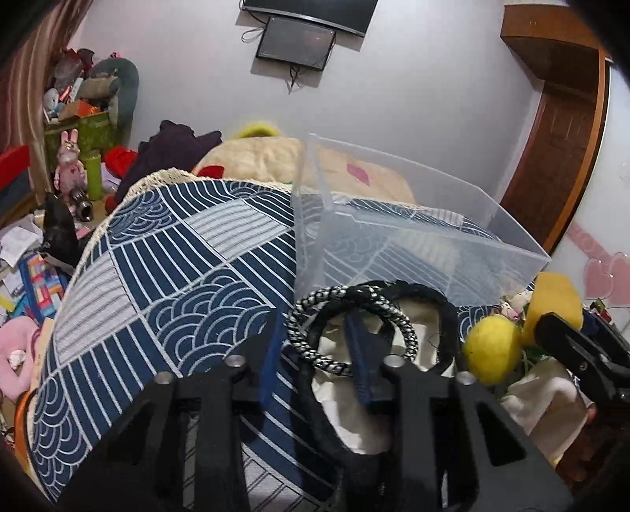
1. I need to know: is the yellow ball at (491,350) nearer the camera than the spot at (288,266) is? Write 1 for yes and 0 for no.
1
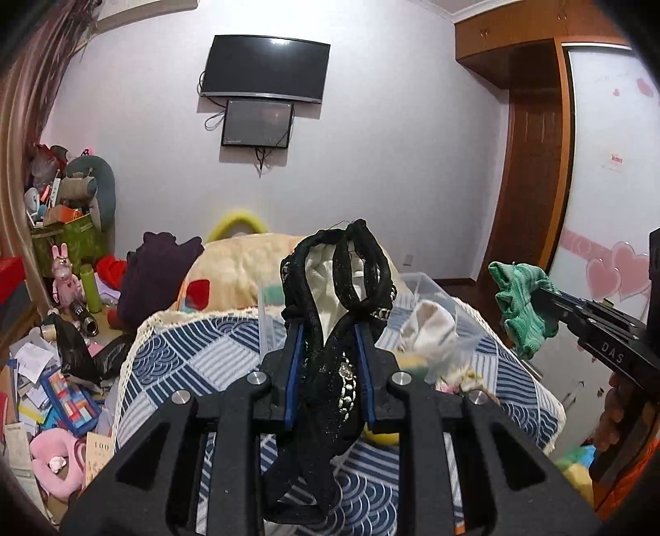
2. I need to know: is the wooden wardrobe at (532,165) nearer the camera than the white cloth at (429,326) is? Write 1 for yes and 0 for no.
0
